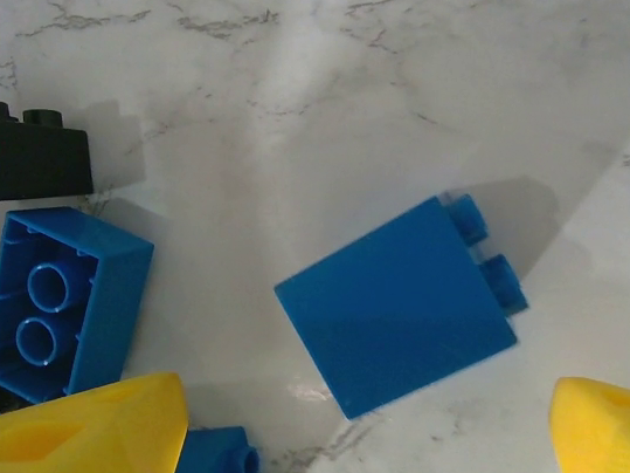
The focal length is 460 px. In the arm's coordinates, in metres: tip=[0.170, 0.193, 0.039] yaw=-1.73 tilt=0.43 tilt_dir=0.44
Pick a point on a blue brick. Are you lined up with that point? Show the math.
Blue brick: at (395, 307)
Spot straight below the gripper: (370, 396)
Error right in the picture ≈ 0.005 m
Error up in the picture ≈ 0.019 m
Picture right, in the arm's axes = (cos(yaw), sin(yaw)) = (cos(-1.73), sin(-1.73)) = (-0.159, -0.987)
Picture up, in the arm's axes = (-sin(yaw), cos(yaw)) = (0.987, -0.159)
Move = error right × picture right + error up × picture up = 0.005 × (-0.159, -0.987) + 0.019 × (0.987, -0.159) = (0.018, -0.008) m
Target = tip + move = (0.170, 0.193) + (0.018, -0.008) = (0.188, 0.185) m
Distance to move = √(0.018² + (-0.008)²) = 0.01970 m
Lined up (within 0.02 m)? 0.01970 < 0.02, so yes
